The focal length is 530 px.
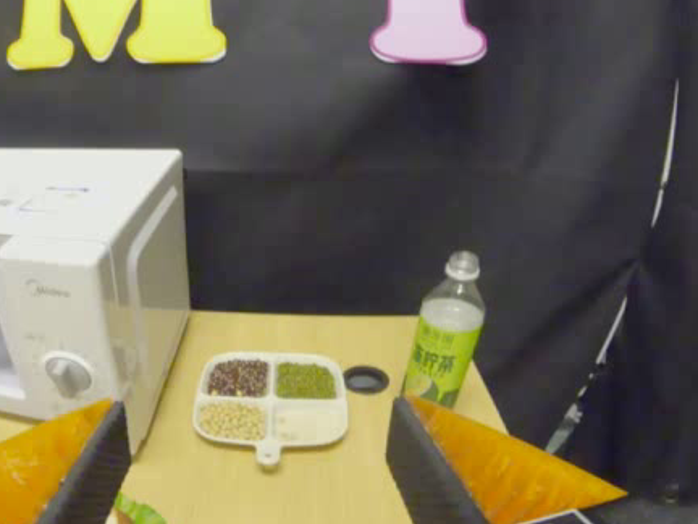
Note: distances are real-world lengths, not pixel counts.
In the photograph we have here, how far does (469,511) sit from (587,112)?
2.641ft

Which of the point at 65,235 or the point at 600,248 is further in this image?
the point at 600,248

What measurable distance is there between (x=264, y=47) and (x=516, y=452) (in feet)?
2.28

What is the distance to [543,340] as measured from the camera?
924 millimetres

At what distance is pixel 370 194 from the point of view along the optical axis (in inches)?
30.66

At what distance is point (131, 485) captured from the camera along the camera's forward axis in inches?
16.65

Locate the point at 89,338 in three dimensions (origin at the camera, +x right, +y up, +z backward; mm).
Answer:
(-201, -74, -370)

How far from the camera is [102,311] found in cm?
36.1

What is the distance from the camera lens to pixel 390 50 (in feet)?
2.24

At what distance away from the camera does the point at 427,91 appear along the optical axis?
0.71 m

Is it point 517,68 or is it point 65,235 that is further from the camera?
point 517,68

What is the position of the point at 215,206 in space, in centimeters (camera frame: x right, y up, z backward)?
(-20.3, 9.6, -76.7)

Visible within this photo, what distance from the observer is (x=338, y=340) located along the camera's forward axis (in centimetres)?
70.7

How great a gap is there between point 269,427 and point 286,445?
1.22 inches

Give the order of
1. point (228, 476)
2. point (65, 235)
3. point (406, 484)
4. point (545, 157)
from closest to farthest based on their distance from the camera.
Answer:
point (406, 484)
point (65, 235)
point (228, 476)
point (545, 157)

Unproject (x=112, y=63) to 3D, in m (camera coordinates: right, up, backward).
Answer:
(-0.341, 0.330, -0.651)

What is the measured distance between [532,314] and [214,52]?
0.73 meters

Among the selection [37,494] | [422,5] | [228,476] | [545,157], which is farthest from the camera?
[545,157]

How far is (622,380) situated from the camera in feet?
2.89

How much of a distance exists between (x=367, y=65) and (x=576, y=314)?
0.62 m

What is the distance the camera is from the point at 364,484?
466mm

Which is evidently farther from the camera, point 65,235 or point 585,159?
point 585,159

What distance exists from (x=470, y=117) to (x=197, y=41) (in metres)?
0.42
